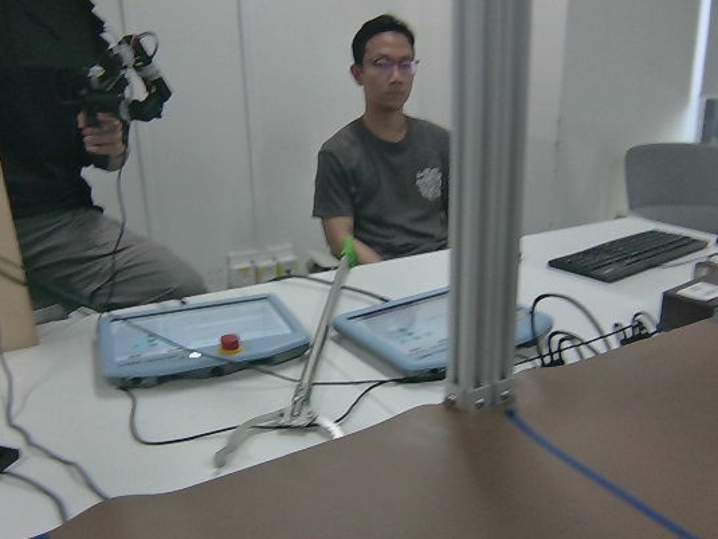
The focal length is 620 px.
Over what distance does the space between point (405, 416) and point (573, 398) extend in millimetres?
151

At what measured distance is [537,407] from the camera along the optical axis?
54.3cm

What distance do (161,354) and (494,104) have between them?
21.52 inches

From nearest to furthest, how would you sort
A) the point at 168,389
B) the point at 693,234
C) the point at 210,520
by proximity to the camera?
1. the point at 210,520
2. the point at 168,389
3. the point at 693,234

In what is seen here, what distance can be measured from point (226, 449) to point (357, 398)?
17.4 cm

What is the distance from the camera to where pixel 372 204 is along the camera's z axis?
1.599 m

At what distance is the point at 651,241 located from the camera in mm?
1252

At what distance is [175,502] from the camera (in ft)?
1.429

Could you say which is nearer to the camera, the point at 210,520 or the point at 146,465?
the point at 210,520

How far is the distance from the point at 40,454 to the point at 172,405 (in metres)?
0.147

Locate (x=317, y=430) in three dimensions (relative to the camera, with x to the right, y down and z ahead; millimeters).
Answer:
(-46, 177, 681)

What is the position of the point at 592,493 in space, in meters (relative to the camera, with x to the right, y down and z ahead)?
(0.165, 0.159, 0.444)

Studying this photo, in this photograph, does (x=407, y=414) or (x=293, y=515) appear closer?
(x=293, y=515)

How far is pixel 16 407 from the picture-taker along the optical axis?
2.371ft

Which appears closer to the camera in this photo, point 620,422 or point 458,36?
point 458,36

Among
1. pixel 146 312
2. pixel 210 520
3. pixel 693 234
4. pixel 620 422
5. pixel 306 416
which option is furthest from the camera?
pixel 693 234

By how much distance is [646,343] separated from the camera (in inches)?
25.74

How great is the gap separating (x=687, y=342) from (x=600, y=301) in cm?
34.9

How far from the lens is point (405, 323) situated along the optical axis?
91.4 centimetres

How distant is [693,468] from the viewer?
0.468 metres

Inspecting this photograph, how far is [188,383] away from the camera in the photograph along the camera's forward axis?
0.775 meters

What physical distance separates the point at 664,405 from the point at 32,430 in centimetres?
64.4

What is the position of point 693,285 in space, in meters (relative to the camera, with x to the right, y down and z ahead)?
(0.469, 0.023, 0.886)
